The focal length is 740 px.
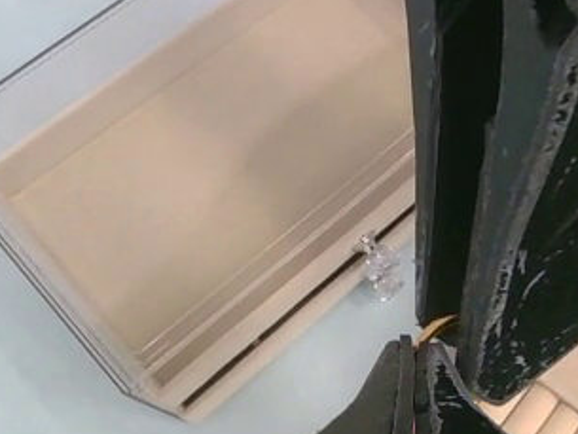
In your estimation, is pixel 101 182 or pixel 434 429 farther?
pixel 101 182

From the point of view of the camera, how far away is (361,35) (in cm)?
39.0

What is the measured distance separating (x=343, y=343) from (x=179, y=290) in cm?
8.7

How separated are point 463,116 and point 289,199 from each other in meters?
0.233

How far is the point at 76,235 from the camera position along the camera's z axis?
36.0 cm

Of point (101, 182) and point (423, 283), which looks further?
point (101, 182)

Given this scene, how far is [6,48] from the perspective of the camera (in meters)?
0.456

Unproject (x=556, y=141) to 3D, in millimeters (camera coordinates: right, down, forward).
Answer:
(38, -11, 102)

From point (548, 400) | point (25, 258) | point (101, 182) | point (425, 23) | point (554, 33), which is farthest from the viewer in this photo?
point (101, 182)

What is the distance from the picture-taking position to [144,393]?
291 mm

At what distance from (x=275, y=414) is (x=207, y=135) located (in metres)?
0.140

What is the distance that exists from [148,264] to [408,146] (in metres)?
0.133

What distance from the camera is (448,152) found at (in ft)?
0.432

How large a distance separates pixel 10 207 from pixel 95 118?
0.182 ft

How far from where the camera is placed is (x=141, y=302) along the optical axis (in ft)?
1.129

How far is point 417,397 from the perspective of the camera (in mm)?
109

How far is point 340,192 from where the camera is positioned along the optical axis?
1.163 ft

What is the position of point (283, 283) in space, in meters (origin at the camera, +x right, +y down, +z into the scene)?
(-0.002, 0.029, 0.326)

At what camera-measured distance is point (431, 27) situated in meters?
0.124

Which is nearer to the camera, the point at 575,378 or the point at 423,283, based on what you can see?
the point at 423,283

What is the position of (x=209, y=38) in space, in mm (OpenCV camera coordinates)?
(-37, -87, 384)

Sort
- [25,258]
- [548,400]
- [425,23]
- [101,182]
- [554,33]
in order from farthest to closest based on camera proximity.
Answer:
[101,182] → [548,400] → [25,258] → [425,23] → [554,33]

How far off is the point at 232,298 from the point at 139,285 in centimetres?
4.6
